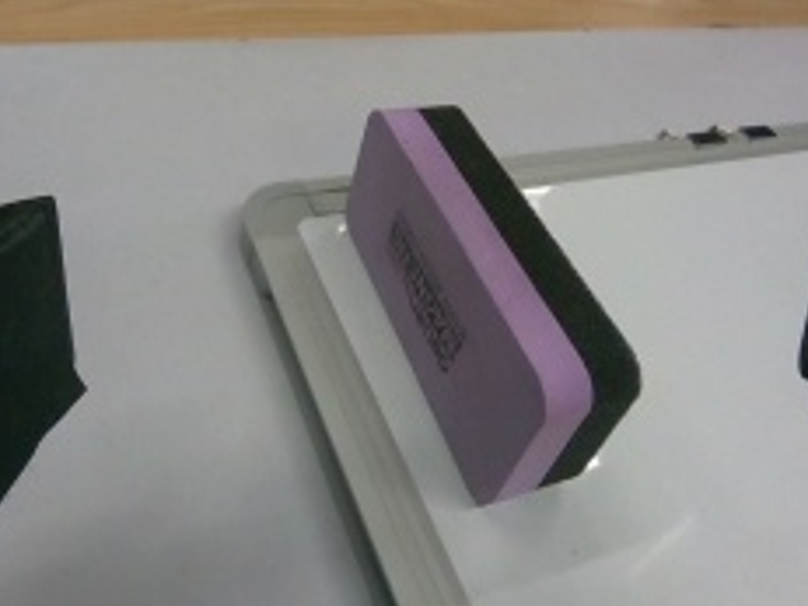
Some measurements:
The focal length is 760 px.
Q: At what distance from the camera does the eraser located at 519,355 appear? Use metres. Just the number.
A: 0.168
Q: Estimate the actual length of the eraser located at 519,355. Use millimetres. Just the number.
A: 108
